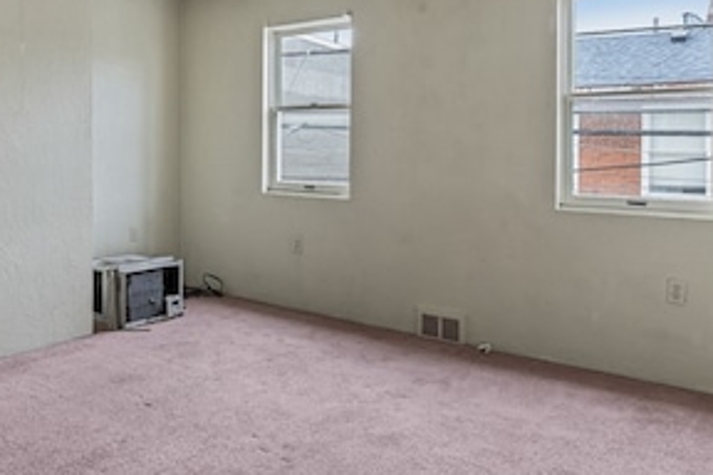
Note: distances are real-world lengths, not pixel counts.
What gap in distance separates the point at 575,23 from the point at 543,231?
3.78ft

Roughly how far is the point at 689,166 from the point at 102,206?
367cm

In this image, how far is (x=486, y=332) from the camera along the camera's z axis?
15.5 ft

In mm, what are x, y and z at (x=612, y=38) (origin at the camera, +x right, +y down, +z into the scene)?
(1317, -1070, 4244)

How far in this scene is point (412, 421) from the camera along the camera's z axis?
3.43m

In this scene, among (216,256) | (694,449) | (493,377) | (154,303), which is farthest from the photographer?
(216,256)

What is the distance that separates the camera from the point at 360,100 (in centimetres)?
507

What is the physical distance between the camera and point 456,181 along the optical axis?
4742mm

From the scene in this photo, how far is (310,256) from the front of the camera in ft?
17.8

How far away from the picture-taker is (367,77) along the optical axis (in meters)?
5.02

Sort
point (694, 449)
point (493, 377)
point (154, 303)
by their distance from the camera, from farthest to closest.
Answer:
point (154, 303)
point (493, 377)
point (694, 449)

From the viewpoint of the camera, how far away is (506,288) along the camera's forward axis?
182 inches

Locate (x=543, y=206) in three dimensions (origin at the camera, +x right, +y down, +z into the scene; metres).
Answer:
(0.99, -0.19, 4.45)

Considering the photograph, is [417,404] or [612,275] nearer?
[417,404]

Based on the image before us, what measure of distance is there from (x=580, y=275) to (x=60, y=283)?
9.53 feet

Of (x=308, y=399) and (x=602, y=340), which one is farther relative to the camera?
(x=602, y=340)

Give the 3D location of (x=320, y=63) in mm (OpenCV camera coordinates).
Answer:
(-265, -1247, 5336)

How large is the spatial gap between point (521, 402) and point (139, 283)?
2.37 metres

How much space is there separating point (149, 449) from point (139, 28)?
3.63 meters

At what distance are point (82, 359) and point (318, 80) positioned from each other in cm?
256

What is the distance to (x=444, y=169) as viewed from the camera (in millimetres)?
4776

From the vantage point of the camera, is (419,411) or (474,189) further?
(474,189)

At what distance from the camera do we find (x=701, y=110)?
403 centimetres
